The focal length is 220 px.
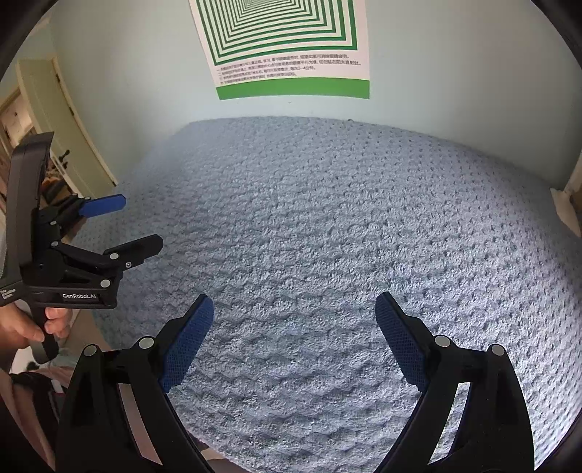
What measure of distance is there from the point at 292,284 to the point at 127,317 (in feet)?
0.888

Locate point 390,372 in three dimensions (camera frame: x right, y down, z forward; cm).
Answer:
(10.0, 13.9, 18.4)

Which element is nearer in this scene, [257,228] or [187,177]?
[257,228]

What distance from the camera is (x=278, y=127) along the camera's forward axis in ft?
1.800

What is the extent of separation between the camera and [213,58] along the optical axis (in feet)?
1.652

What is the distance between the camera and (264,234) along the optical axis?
12.73 inches

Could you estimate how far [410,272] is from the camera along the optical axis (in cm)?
24.9

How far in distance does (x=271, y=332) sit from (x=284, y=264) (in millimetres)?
90

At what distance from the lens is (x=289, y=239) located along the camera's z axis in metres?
0.311

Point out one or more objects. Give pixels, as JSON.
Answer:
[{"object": "doorway", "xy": [44, 119]}]

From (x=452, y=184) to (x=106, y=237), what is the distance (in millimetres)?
751

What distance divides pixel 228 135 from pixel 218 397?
618 mm

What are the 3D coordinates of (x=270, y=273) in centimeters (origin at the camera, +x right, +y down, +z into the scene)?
(-2.9, 4.5, 28.1)

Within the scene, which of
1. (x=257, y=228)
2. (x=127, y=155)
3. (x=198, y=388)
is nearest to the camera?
(x=198, y=388)

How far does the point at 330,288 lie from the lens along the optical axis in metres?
0.256

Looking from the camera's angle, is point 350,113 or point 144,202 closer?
point 144,202

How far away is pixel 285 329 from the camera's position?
235 mm

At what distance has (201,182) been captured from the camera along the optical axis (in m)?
0.439
